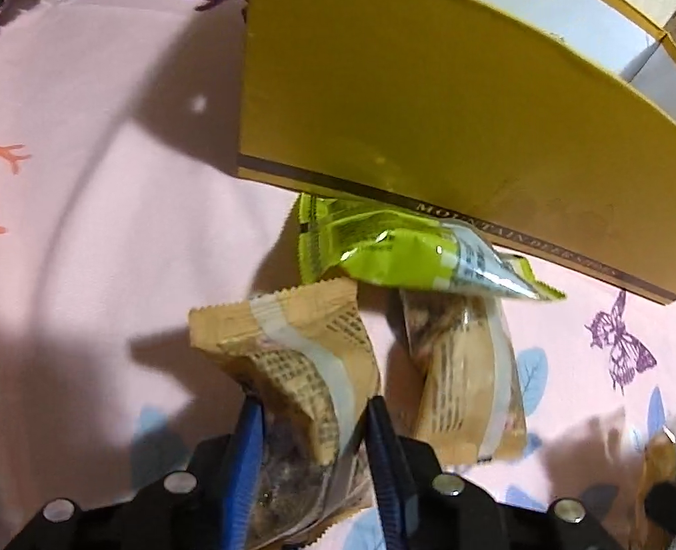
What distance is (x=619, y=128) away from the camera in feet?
0.41

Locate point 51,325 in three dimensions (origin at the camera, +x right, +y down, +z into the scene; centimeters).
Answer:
(-12.2, 2.0, 14.2)

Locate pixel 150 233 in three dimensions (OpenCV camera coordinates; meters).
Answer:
(-0.085, -0.020, 0.172)

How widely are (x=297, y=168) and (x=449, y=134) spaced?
0.233 ft

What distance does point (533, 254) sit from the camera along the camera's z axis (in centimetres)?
21.9

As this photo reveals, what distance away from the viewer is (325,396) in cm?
10.3

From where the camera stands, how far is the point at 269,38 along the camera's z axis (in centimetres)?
12.3

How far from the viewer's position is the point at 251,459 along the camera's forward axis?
8.8cm

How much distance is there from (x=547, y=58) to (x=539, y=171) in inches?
2.31

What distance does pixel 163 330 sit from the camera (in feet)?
0.51

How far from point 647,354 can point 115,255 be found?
325 millimetres

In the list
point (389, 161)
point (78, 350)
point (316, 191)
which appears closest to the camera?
point (78, 350)

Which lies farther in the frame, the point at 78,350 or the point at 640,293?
the point at 640,293

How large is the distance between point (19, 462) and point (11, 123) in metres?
0.19

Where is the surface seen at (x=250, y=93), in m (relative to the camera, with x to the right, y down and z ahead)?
(-0.033, -0.071, 0.146)

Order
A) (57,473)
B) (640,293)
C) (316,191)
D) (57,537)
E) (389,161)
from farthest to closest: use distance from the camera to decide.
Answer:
(640,293) > (316,191) > (389,161) > (57,473) > (57,537)

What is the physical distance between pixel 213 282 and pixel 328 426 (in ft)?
0.31

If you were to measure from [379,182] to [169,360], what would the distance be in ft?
0.40

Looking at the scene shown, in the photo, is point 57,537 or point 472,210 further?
point 472,210

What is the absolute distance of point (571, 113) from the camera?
12.7cm

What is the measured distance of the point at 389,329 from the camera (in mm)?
180

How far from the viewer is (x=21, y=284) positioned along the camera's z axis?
0.14 metres

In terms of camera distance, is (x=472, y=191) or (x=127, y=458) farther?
(x=472, y=191)
